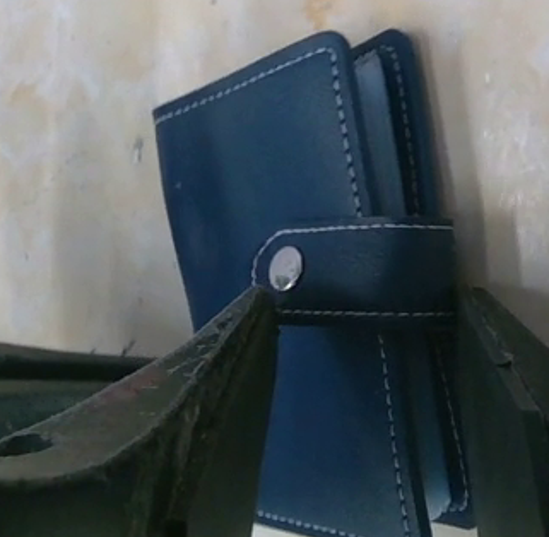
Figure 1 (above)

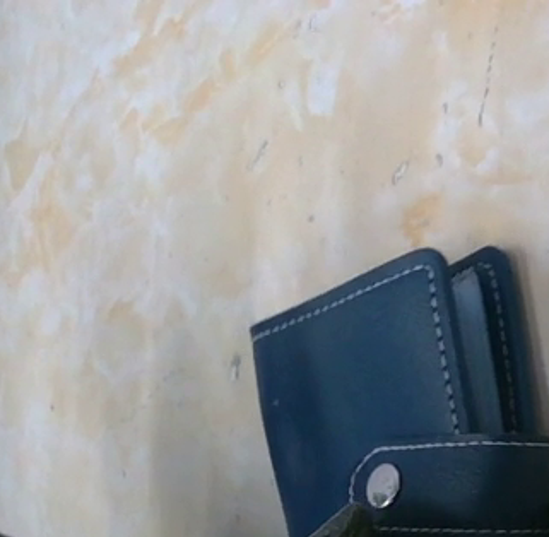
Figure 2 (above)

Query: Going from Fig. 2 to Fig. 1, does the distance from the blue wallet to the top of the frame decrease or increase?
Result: Decrease.
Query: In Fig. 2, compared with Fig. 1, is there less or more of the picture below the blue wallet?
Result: Less.
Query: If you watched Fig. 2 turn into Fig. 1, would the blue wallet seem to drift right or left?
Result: Left.
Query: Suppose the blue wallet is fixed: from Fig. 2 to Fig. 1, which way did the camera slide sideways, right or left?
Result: Right.
